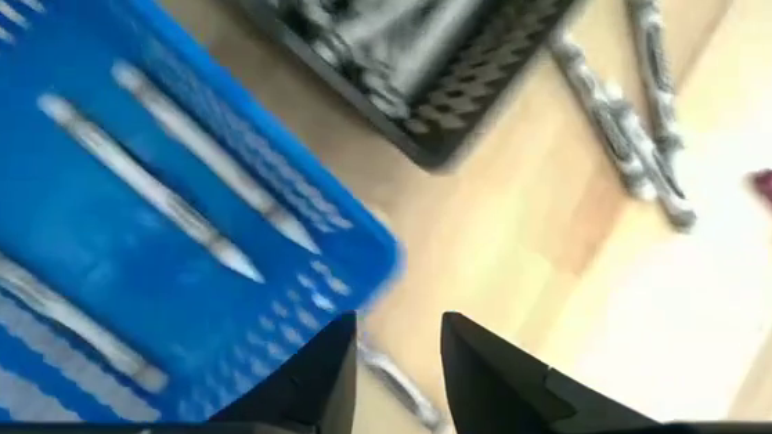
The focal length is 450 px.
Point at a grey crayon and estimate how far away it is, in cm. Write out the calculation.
Pixel: (675, 205)
Endpoints: (612, 84), (688, 228)
Span in the image = √((688 − 612)² + (228 − 84)²) = 163 px
Actual span ≈ 7.6 cm
Distance from the camera = focal length × actual span / span in the image = 450 × 7.6 / 163 = 21.0 cm
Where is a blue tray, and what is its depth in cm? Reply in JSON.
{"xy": [18, 188], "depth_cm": 15.0}
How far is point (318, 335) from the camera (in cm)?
9.0
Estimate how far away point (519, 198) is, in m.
0.190
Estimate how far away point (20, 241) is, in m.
0.151
